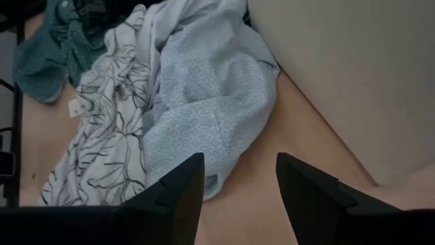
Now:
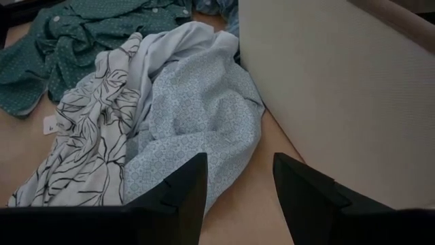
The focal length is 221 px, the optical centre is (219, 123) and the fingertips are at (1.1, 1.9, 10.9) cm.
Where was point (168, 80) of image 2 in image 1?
[174, 49]
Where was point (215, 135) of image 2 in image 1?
[227, 100]
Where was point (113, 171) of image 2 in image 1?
[133, 142]
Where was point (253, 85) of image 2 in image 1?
[265, 46]
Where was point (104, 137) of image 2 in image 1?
[120, 112]
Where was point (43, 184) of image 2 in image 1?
[73, 160]
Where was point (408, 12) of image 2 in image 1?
out of view
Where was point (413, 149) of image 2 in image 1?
out of view
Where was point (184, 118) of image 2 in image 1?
[195, 86]
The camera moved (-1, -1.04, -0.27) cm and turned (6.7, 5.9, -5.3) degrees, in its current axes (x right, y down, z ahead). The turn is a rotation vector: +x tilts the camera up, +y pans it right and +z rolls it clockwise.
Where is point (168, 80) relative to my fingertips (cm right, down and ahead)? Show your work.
Match in image 1: (174, 49)
Lens distortion: small
Corrected for the turn = (174, 49) rotated by (-6.7, -5.9, 5.3) degrees = (158, 71)
Disparity in x = 158 - 168 = -10 px
Pixels from centre = 158 - 219 = -61 px
Depth = (focal length × move right - pixels from centre × move ahead) / disparity = (221 × (-1) - (-61) × (-0.27)) / (-10) = (-221 - 16.47) / (-10) = -237.47 / (-10) = 23.7 cm
Right of the camera = (x - centre x) × depth / focal length = (168 - 219) × 23.7 / 221 = -5.5 cm
Down from the camera = (y - centre y) × depth / focal length = (80 - 123) × 23.7 / 221 = -4.6 cm
From the fingertips = (right, down, depth) - fingertips = (-5.5, -4.6, 23.7) - (1.1, 1.9, 10.9) = (-6.6, -6.5, 12.8) cm
Between the fingers? no
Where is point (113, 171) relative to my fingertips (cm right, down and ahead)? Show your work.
Match in image 1: (133, 142)
Lens distortion: small
Corrected for the turn = (133, 142) rotated by (-6.7, -5.9, 5.3) degrees = (101, 160)
Disparity in x = 101 - 113 = -12 px
Pixels from centre = 101 - 219 = -118 px
Depth = (focal length × move right - pixels from centre × move ahead) / disparity = (221 × (-1) - (-118) × (-0.27)) / (-12) = (-221 - 31.86) / (-12) = -252.86 / (-12) = 21.1 cm
Right of the camera = (x - centre x) × depth / focal length = (113 - 219) × 21.1 / 221 = -10.1 cm
Down from the camera = (y - centre y) × depth / focal length = (171 - 123) × 21.1 / 221 = 4.6 cm
From the fingertips = (right, down, depth) - fingertips = (-10.1, 4.6, 21.1) - (1.1, 1.9, 10.9) = (-11.2, 2.7, 10.2) cm
Between the fingers? no
